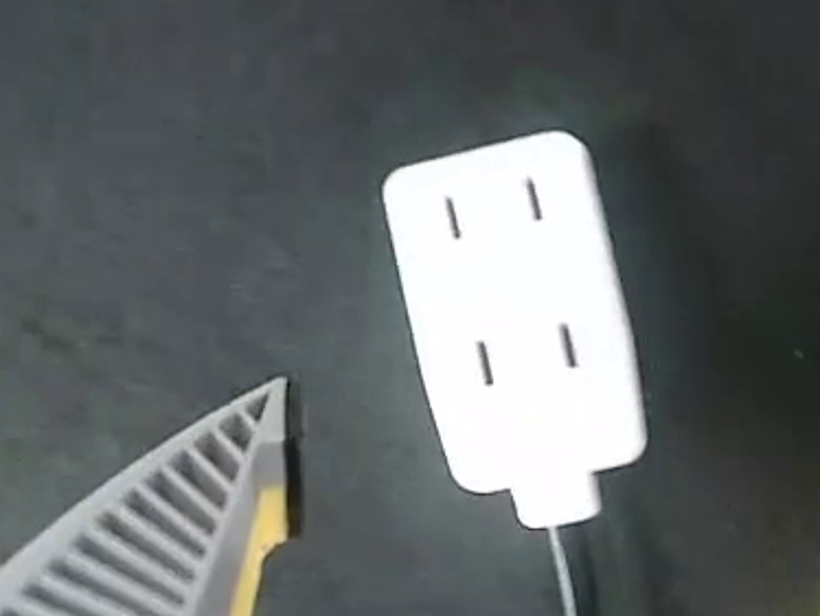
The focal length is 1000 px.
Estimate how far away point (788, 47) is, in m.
0.149
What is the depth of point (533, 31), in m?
0.159
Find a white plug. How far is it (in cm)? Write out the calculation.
Location: (514, 299)
Edges: (479, 150), (566, 523)
Span in the image = √((566 - 479)² + (523 - 150)²) = 383 px
Actual span ≈ 5.5 cm
Depth = focal length · actual span / span in the image = 1000 · 5.5 / 383 = 14.4 cm
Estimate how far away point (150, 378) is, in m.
0.183
